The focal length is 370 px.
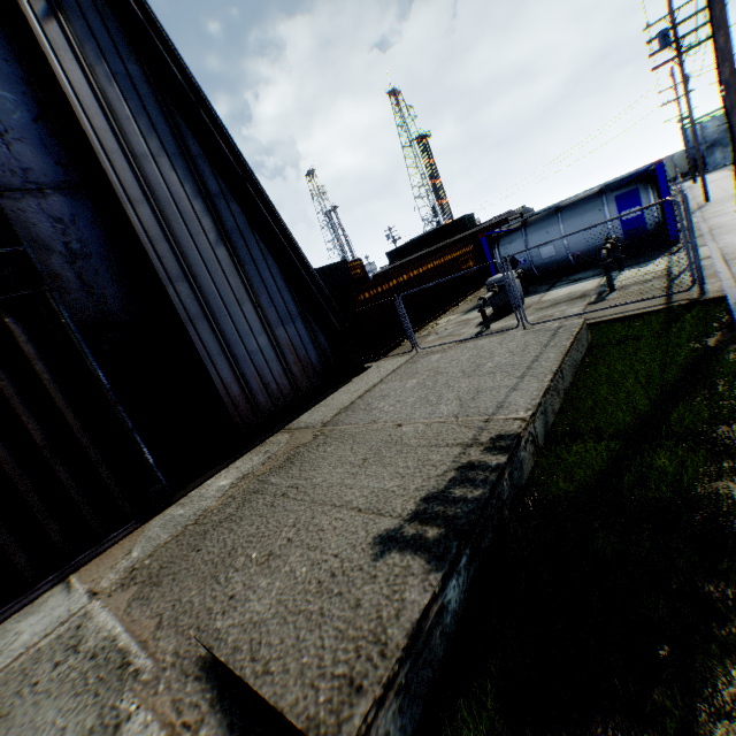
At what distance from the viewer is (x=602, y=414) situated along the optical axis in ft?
17.3

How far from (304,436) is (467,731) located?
5711mm

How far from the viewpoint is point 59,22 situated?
7.12 metres

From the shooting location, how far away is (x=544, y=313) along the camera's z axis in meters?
11.5

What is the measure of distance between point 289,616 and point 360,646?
2.78 ft

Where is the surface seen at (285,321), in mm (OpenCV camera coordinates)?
(-2219, -1257, 9930)

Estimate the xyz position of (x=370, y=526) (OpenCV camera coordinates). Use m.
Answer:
(0.03, 1.72, 4.00)

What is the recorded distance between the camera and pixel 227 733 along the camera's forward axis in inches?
108

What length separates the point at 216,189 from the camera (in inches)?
355

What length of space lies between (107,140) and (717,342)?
11.9m

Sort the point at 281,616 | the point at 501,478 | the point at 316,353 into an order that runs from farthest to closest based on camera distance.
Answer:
1. the point at 316,353
2. the point at 501,478
3. the point at 281,616

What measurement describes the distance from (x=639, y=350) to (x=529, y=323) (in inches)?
147

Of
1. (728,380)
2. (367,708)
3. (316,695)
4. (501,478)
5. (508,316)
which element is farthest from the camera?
(508,316)

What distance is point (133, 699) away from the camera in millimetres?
3096

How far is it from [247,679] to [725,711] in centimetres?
305

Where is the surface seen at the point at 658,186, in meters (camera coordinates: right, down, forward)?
(10.60, -6.61, 13.44)

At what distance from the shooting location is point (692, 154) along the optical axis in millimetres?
45500

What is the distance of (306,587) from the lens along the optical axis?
138 inches

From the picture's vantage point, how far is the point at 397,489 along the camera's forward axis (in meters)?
4.48

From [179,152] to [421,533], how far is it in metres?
9.53

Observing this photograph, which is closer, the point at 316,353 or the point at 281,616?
the point at 281,616

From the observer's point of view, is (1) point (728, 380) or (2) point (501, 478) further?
(1) point (728, 380)

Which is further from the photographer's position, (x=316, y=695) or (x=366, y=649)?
(x=366, y=649)
